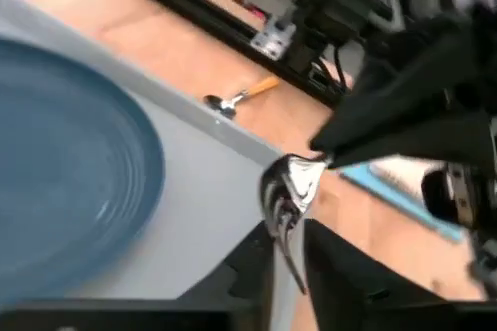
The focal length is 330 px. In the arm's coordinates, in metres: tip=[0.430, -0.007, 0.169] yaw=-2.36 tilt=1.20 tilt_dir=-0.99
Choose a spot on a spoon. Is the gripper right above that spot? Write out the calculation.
Spoon: pixel (290, 178)
Where the gripper would land: below the picture
Offset right in the picture ≈ 0.001 m
Offset up in the picture ≈ 0.028 m
Picture right, in the arm's axes = (cos(yaw), sin(yaw)) = (cos(-2.36), sin(-2.36)) = (-0.710, -0.704)
Picture up, in the arm's axes = (-sin(yaw), cos(yaw)) = (0.704, -0.710)
Move = offset right * picture right + offset up * picture up = 0.001 * (-0.710, -0.704) + 0.028 * (0.704, -0.710) = (0.019, -0.021) m
Target = tip + move = (0.430, -0.007) + (0.019, -0.021) = (0.449, -0.028) m
Distance to move = sqrt(0.019^2 + (-0.021)^2) = 0.028 m
Lined up (within 0.02 m)? 0.028 >= 0.02, so no
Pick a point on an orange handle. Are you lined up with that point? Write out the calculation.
Orange handle: pixel (270, 81)
Where the gripper would land: below the picture
Offset right in the picture ≈ 0.075 m
Offset up in the picture ≈ 0.417 m
Picture right, in the arm's axes = (cos(yaw), sin(yaw)) = (cos(-2.36), sin(-2.36)) = (-0.710, -0.704)
Picture up, in the arm's axes = (-sin(yaw), cos(yaw)) = (0.704, -0.710)
Move = offset right * picture right + offset up * picture up = 0.075 * (-0.710, -0.704) + 0.417 * (0.704, -0.710) = (0.240, -0.349) m
Target = tip + move = (0.430, -0.007) + (0.240, -0.349) = (0.670, -0.356) m
Distance to move = sqrt(0.240^2 + (-0.349)^2) = 0.424 m
Lined up (within 0.02 m)? 0.424 >= 0.02, so no
